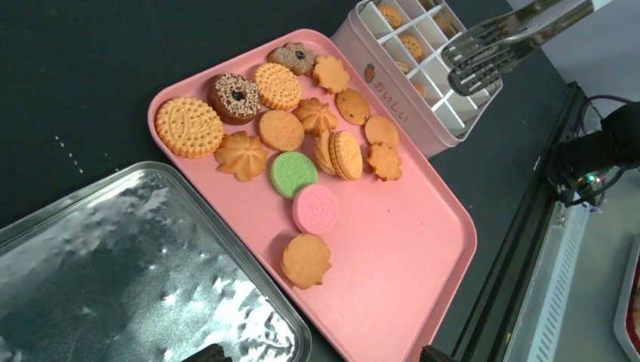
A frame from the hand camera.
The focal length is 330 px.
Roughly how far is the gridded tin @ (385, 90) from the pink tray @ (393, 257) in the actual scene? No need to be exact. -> My estimate is 18 cm.
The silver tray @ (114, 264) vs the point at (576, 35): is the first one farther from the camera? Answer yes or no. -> No
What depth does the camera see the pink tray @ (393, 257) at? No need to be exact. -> Roughly 32 cm from the viewpoint.
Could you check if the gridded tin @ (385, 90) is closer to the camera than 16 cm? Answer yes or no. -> No
